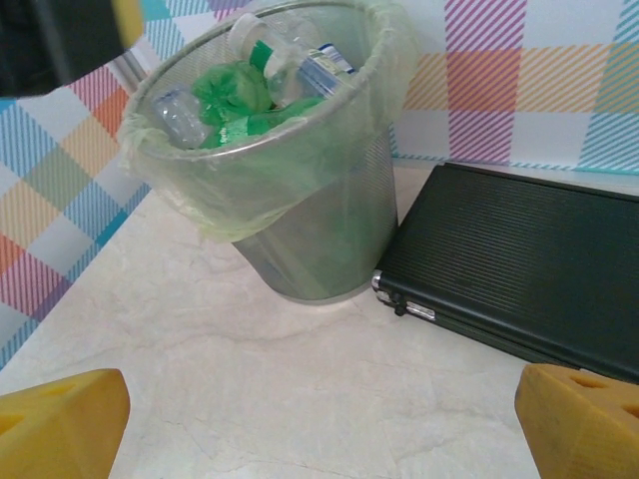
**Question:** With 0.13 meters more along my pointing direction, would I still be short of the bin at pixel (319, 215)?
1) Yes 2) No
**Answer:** 1) Yes

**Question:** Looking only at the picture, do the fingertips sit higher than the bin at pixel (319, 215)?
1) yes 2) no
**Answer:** 2) no

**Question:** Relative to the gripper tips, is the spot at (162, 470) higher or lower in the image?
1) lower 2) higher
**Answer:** 1) lower

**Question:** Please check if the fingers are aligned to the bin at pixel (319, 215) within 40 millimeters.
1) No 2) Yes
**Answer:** 1) No

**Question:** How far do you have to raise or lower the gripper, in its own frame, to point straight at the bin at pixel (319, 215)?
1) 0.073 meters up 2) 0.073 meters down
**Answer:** 2) 0.073 meters down

